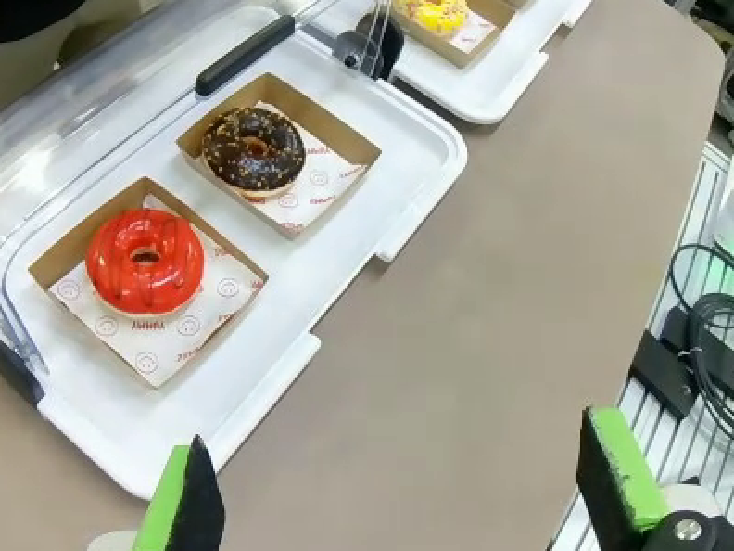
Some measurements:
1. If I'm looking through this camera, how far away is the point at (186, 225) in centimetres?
52 centimeters
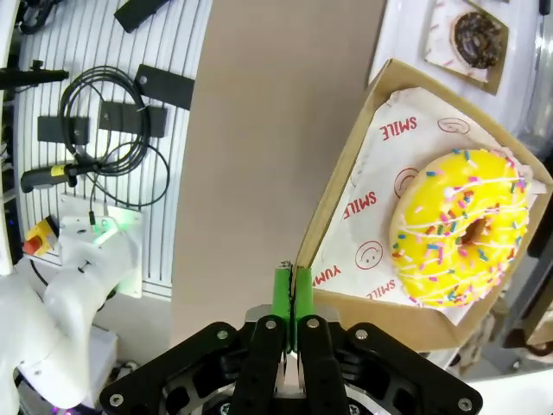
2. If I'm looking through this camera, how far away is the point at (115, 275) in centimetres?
60 centimeters
